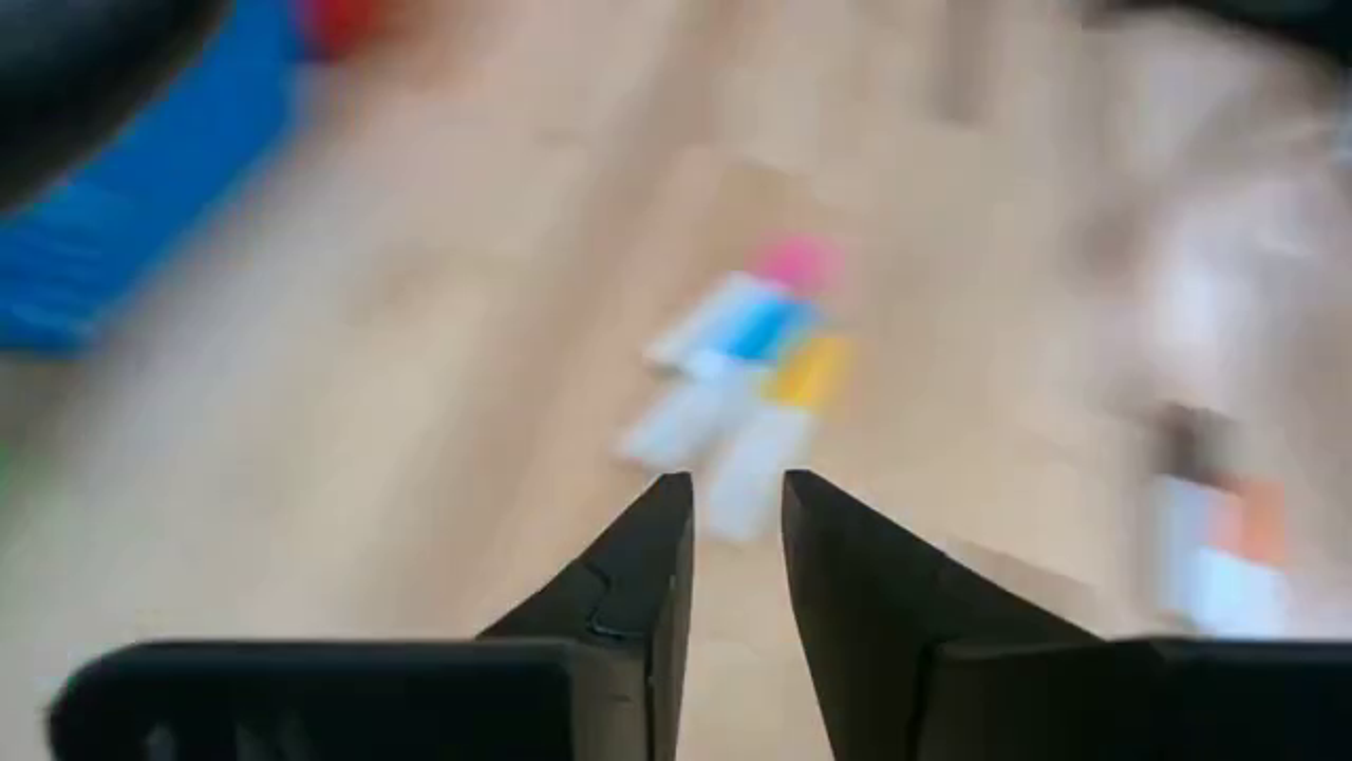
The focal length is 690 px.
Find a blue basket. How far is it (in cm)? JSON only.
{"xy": [87, 242], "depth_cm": 18.3}
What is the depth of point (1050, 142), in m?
0.35
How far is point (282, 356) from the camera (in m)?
0.21
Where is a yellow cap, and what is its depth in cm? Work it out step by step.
Position in the image: (799, 387)
Edge pixels: (791, 357), (831, 388)
Size in pixels = √((831 - 791)² + (388 - 357)²) = 51 px
Real size ≈ 1.8 cm
Distance = focal length · real size / size in pixels = 690 · 1.8 / 51 = 24.4 cm
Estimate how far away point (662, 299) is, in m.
0.25
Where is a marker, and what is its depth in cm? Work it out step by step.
Position in the image: (767, 444)
Edge pixels: (746, 420), (804, 450)
Size in pixels = √((804 - 746)² + (450 - 420)²) = 65 px
Real size ≈ 2.2 cm
Distance = focal length · real size / size in pixels = 690 · 2.2 / 65 = 23.4 cm
